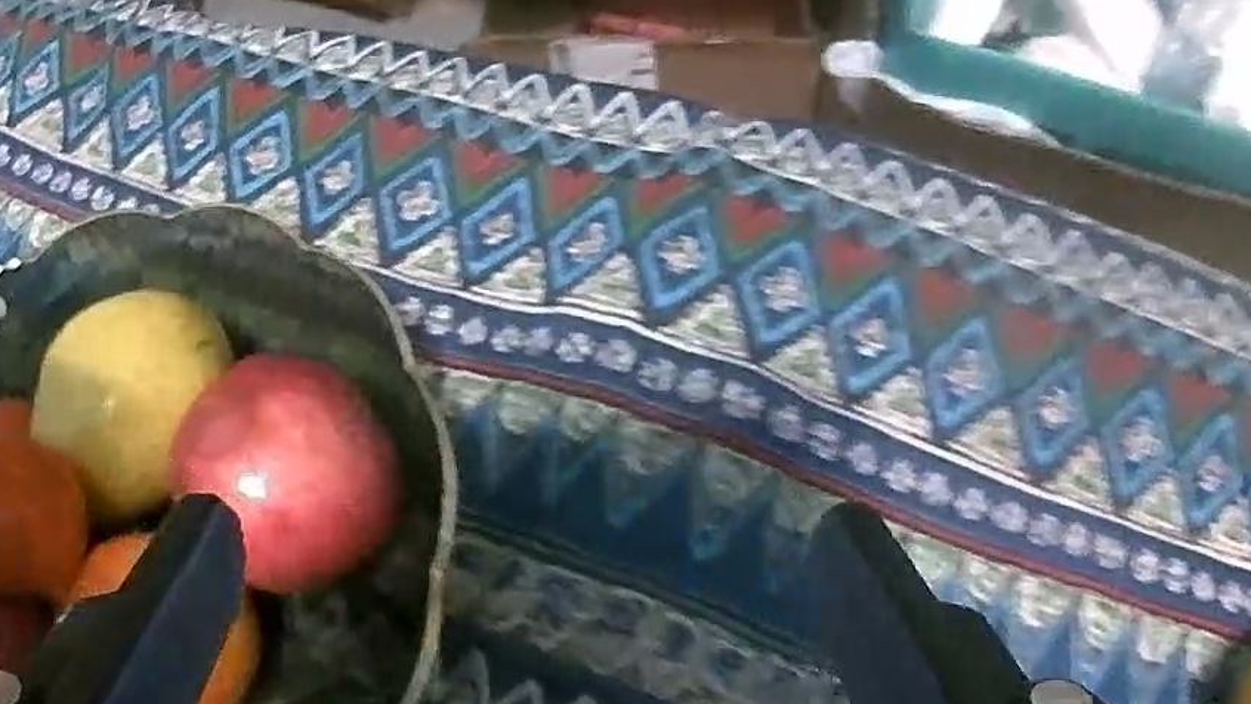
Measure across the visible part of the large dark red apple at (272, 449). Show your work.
Real span ≈ 6.3 cm
Endpoints: (215, 380), (363, 559)
Span in the image = √((363 − 215)² + (559 − 380)²) = 232 px
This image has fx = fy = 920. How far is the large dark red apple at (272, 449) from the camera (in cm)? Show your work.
Depth = focal length × real span / span in the image = 920 × 6.3 / 232 = 25.0 cm
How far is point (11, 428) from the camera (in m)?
0.278
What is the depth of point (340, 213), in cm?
34.6
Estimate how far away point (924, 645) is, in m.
0.083
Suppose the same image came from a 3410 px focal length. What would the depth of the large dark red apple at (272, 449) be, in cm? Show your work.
Depth = focal length × real span / span in the image = 3410 × 6.3 / 232 = 92.6 cm
